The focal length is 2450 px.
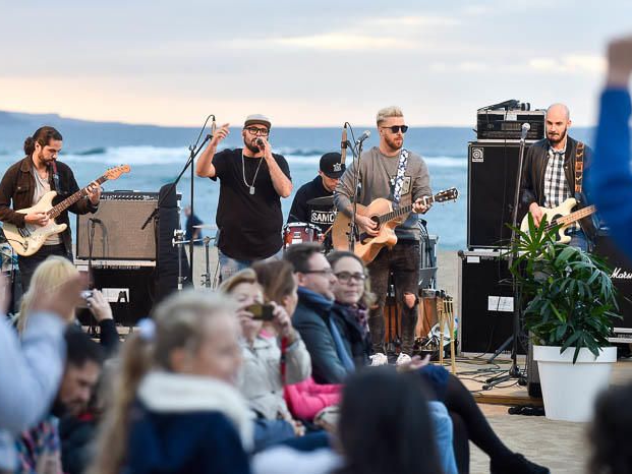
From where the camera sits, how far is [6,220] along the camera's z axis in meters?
18.2

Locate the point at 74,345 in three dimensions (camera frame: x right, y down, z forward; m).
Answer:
(-0.67, 0.30, 6.80)

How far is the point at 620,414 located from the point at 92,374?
235 cm

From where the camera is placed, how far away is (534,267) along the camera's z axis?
47.7 feet

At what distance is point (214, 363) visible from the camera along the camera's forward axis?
5.14 meters

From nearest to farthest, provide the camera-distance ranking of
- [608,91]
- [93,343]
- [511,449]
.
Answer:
1. [608,91]
2. [93,343]
3. [511,449]

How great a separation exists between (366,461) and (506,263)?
14.3 m

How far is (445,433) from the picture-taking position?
956cm

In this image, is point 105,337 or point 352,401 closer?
point 352,401

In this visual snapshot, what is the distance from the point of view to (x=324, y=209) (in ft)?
66.7

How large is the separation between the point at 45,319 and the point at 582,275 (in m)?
8.93

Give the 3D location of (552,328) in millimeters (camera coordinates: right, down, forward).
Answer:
(1384, 534, 14346)

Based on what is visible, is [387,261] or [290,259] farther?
[387,261]

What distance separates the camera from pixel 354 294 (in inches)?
418

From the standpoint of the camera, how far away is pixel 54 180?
18.5 m

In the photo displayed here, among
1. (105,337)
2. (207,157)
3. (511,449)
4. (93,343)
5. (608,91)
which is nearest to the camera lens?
(608,91)

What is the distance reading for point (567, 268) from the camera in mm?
14431

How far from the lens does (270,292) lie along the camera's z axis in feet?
30.0

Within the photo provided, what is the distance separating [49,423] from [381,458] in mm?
2395

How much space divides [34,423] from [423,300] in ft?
40.7

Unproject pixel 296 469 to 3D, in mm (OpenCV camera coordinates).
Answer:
(-47, 570, 6001)

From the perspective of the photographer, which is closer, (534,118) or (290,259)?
(290,259)

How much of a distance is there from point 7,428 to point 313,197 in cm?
1558
